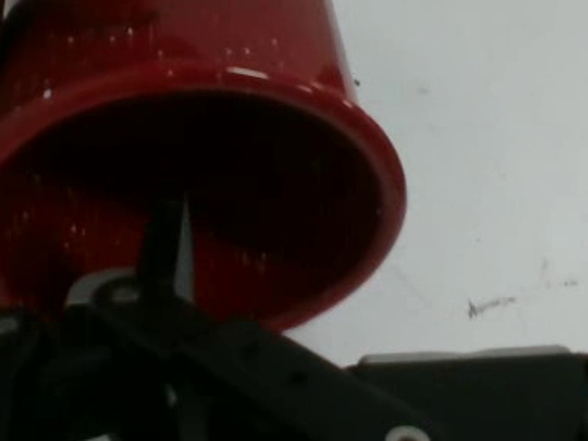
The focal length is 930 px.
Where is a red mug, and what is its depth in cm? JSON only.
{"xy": [174, 64], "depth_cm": 17.6}
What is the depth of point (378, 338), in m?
0.303
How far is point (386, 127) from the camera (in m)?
0.367
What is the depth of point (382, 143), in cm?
19.0
